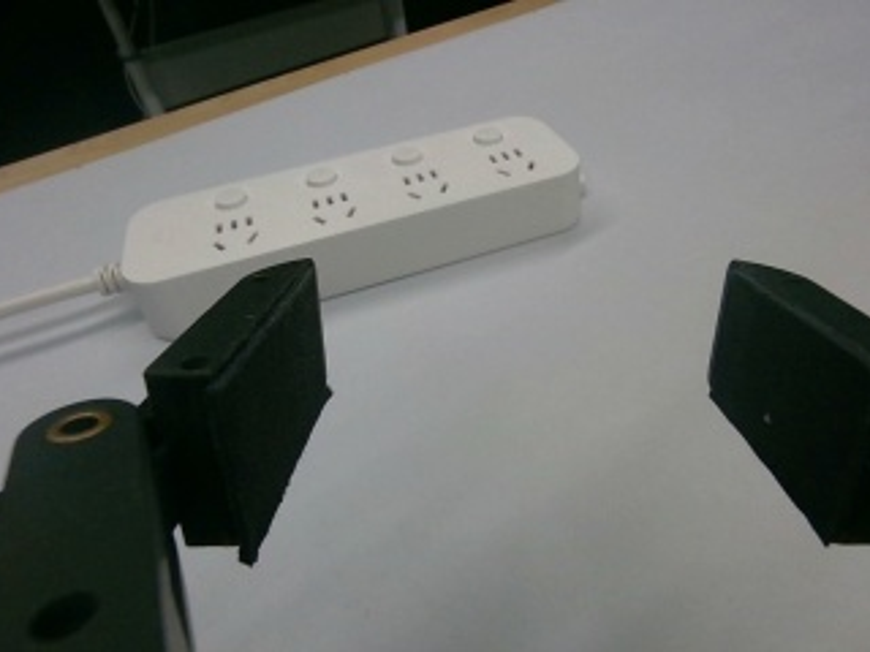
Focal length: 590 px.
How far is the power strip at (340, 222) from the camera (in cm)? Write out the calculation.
Real span: about 21.9 cm
Edges: (94, 289), (577, 159)
Apparent span = sqrt((577 - 94)^2 + (289 - 159)^2) = 500 px
Distance from the camera = focal length * real span / apparent span = 590 * 21.9 / 500 = 25.8 cm
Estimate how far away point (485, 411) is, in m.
0.20
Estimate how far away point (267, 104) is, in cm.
43.1
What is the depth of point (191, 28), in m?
1.59
